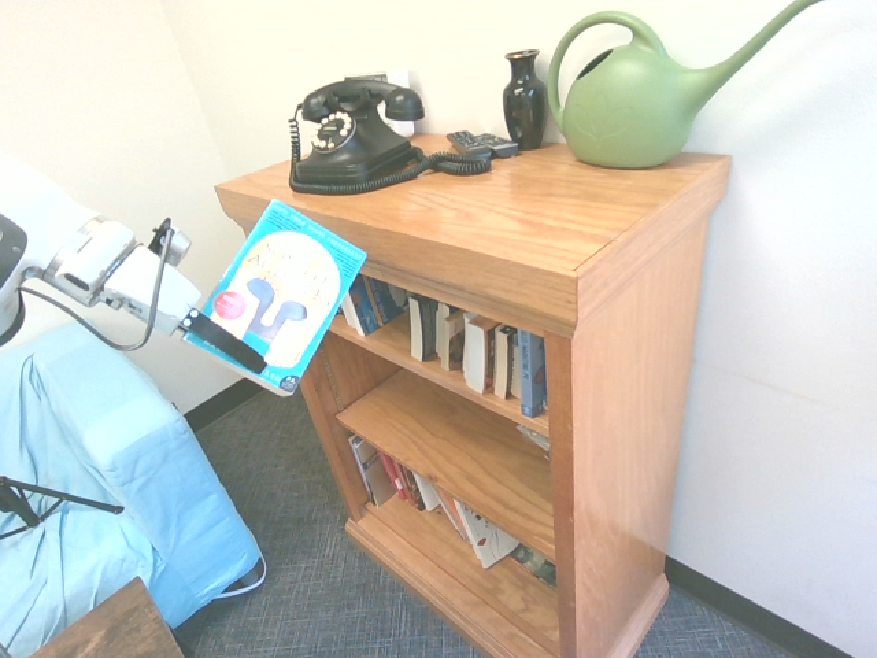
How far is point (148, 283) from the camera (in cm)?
49.5
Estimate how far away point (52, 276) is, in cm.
52.0
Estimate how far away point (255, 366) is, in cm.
61.6
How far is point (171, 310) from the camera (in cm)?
50.1
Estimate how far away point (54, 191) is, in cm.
52.2
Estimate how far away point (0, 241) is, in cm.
47.2
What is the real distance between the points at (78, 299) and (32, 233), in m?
0.073
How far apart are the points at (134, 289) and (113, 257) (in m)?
0.037
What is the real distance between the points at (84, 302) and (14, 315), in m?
0.077
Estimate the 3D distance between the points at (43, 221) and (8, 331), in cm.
14.4
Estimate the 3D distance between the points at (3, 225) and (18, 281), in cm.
5.9
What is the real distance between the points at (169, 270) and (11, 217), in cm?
14.6
